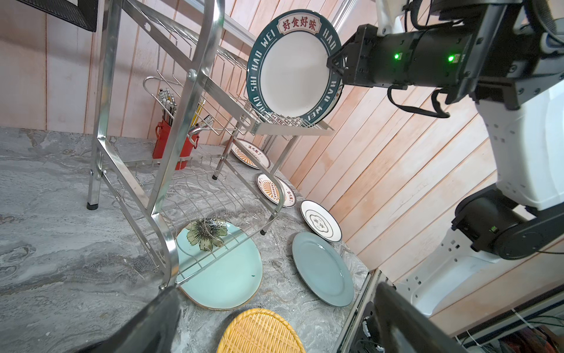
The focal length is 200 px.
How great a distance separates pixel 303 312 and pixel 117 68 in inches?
27.66

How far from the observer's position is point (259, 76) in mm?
440

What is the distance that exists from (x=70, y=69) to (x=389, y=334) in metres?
0.666

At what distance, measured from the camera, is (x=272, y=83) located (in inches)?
17.41

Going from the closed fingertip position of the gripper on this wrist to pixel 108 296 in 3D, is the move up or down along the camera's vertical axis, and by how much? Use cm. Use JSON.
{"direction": "down", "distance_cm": 10.9}

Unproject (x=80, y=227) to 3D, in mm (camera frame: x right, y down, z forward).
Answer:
(-338, 72, 341)

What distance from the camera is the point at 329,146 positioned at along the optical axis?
0.890 metres

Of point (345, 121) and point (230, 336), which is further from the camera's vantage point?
point (345, 121)

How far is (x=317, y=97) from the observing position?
0.415 m

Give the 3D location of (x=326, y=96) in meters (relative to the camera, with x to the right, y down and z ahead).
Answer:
(0.103, -0.164, 0.404)

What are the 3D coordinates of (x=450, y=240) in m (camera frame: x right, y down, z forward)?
(0.345, 0.107, 0.390)

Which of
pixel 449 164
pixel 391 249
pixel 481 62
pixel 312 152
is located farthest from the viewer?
pixel 312 152

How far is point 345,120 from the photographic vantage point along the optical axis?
0.844 m

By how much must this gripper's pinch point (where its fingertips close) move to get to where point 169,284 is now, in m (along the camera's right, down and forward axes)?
(-0.147, 0.083, 0.181)

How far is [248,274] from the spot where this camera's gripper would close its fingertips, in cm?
37.7

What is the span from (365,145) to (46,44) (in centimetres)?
92.3

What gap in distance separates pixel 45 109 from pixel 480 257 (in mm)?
925

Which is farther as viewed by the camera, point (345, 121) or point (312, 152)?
point (312, 152)

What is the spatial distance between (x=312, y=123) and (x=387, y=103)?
522 millimetres

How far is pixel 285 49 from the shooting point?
413 millimetres

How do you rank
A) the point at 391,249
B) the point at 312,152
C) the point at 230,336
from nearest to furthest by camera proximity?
the point at 230,336 → the point at 391,249 → the point at 312,152

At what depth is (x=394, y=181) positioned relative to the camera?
29.73 inches

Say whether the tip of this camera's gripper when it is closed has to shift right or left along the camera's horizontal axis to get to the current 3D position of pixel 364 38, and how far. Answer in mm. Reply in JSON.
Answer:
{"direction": "right", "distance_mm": 117}

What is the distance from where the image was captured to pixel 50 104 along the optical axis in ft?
1.438

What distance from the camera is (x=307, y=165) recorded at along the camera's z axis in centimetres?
95.7

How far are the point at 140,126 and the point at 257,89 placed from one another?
392 millimetres

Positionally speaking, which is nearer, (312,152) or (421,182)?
(421,182)
